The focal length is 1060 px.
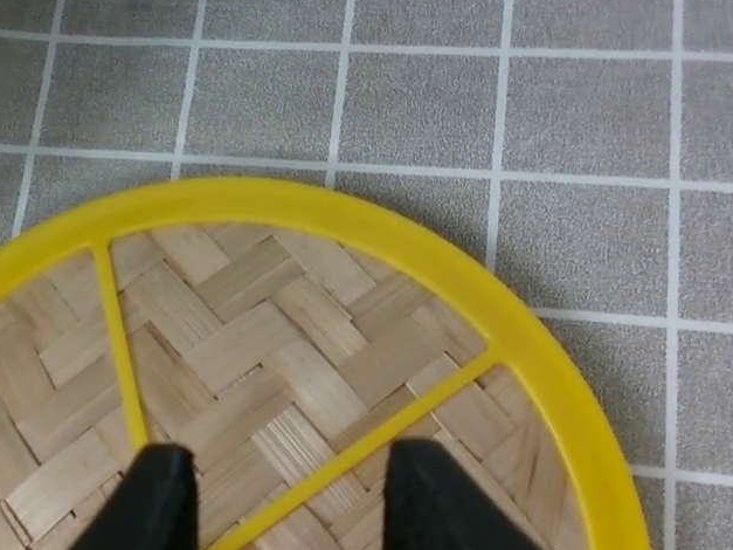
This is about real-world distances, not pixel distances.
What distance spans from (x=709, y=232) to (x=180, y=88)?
0.533ft

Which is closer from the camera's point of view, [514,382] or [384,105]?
[514,382]

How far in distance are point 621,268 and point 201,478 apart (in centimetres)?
13.0

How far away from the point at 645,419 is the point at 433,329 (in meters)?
0.061

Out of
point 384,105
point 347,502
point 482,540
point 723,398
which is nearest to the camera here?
point 482,540

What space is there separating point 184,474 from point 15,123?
0.846 ft

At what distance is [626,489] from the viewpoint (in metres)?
0.273

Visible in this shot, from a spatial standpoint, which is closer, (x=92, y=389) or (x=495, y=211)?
(x=92, y=389)

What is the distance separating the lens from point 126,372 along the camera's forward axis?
11.15 inches

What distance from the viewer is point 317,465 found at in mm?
268

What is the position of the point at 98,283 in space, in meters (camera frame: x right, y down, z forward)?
(-0.076, 0.003, 0.297)

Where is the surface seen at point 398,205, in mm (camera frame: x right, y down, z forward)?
(9, -21, 316)

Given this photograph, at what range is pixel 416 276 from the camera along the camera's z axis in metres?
0.290

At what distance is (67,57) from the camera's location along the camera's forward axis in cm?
33.9

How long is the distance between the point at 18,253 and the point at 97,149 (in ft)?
0.150

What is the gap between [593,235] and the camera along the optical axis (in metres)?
0.309

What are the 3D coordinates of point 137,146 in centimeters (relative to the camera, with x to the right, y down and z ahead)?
(-7.2, -4.0, 32.8)

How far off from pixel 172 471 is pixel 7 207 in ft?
0.800

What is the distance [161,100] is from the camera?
1.091ft

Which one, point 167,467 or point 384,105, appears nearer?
point 167,467

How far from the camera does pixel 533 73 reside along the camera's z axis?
0.324 meters

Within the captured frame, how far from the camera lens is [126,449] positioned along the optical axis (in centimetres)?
27.3

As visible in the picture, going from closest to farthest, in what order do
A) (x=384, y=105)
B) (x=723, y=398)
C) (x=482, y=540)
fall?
(x=482, y=540)
(x=723, y=398)
(x=384, y=105)
